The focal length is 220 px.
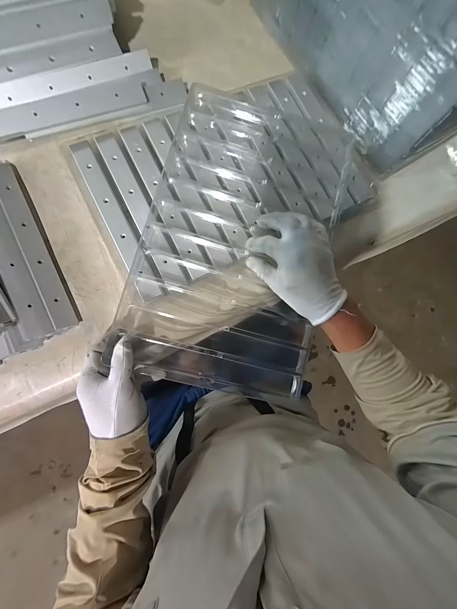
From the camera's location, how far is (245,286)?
36.5 centimetres

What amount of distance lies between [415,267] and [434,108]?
111.2 centimetres

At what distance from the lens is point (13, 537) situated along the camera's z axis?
78.3cm

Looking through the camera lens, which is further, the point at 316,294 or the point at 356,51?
the point at 356,51

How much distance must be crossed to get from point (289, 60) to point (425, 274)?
1222 mm

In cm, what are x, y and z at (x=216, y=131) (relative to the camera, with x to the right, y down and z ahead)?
(-1.9, -28.1, 36.4)

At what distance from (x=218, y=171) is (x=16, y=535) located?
1326mm

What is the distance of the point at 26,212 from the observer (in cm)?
32.5

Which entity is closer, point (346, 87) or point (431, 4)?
point (431, 4)

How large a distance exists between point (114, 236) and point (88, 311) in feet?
0.39

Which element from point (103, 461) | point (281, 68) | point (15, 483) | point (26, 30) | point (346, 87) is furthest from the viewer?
point (15, 483)

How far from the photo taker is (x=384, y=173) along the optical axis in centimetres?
40.5

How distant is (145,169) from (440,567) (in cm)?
50.0

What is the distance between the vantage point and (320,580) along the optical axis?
15.3cm

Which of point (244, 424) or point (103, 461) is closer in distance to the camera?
point (103, 461)

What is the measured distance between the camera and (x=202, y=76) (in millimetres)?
403

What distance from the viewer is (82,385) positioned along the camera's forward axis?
26.6 cm

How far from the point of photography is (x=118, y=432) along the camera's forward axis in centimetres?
25.2

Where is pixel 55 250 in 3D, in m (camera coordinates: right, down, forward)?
(-0.257, -0.080, 0.334)

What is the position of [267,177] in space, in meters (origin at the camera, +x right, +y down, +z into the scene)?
(0.064, -0.208, 0.367)

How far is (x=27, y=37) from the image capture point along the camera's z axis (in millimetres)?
299

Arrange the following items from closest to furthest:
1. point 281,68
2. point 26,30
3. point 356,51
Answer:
point 26,30, point 356,51, point 281,68

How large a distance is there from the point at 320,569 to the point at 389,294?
50.33 inches
